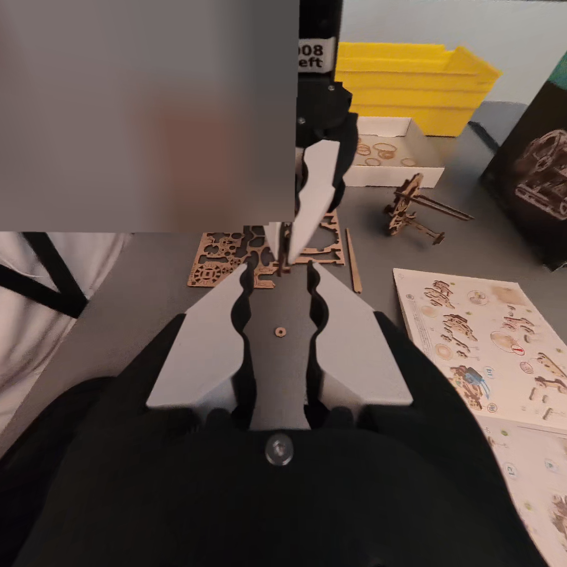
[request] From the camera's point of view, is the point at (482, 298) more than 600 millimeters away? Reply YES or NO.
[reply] NO
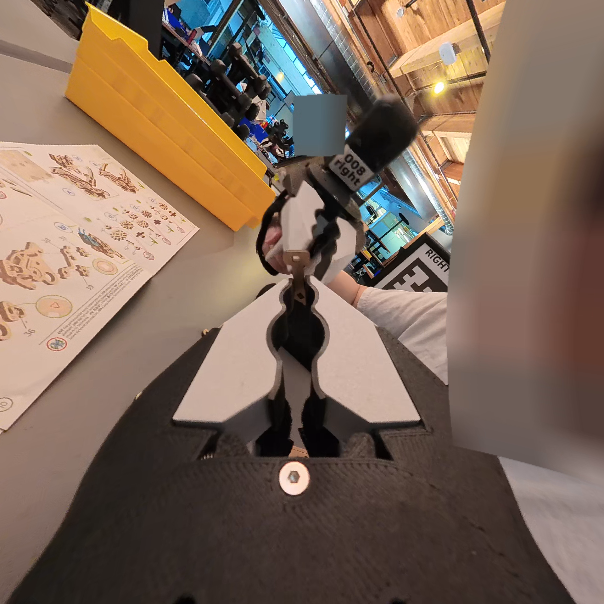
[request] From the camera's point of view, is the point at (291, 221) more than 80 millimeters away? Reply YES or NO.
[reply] YES
